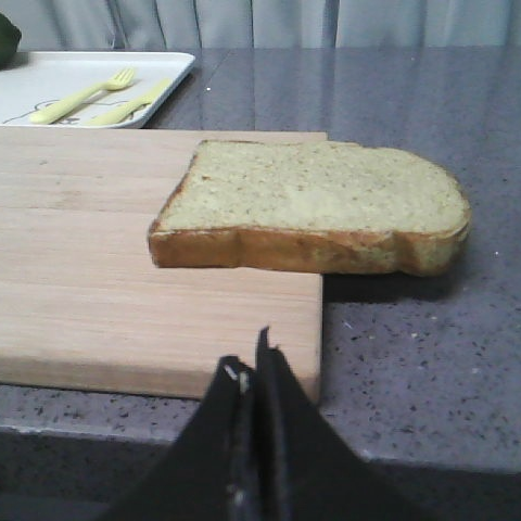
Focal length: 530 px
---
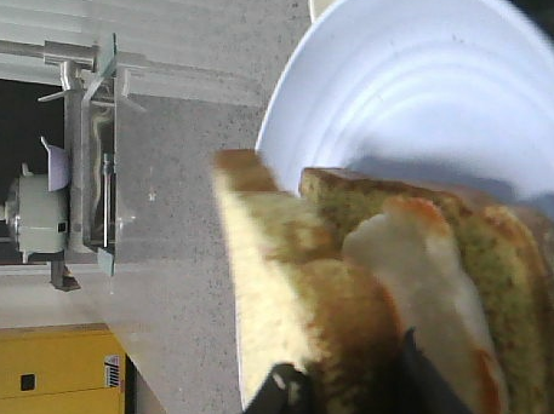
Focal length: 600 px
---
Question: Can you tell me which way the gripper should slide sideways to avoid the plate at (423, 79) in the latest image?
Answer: left

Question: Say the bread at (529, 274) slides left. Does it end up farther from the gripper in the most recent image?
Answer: no

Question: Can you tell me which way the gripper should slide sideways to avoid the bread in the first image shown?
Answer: left

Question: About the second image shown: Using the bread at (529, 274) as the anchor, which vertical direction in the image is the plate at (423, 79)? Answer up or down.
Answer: up

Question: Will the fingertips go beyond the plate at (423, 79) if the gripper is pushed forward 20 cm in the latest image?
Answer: yes

